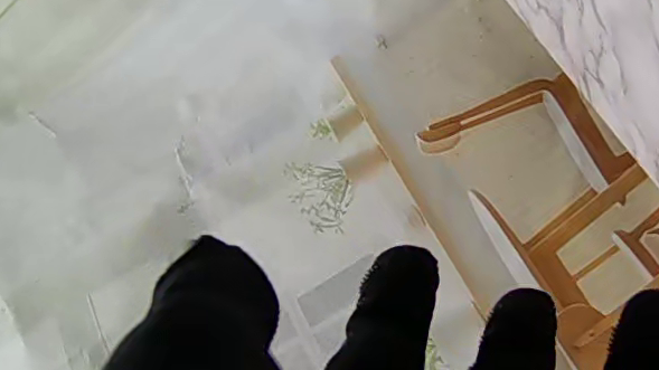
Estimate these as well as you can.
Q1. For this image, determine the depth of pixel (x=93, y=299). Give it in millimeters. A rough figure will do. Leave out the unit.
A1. 720

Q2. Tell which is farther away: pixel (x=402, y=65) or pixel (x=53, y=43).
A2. pixel (x=53, y=43)

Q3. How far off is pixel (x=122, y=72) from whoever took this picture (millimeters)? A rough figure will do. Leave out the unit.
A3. 814

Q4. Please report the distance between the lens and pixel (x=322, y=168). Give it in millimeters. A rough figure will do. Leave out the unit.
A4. 701

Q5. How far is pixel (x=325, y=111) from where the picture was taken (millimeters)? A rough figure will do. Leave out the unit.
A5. 721

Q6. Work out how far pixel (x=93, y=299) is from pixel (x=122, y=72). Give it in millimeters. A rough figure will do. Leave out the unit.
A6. 279

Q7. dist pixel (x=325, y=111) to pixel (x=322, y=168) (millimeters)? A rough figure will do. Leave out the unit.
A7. 69

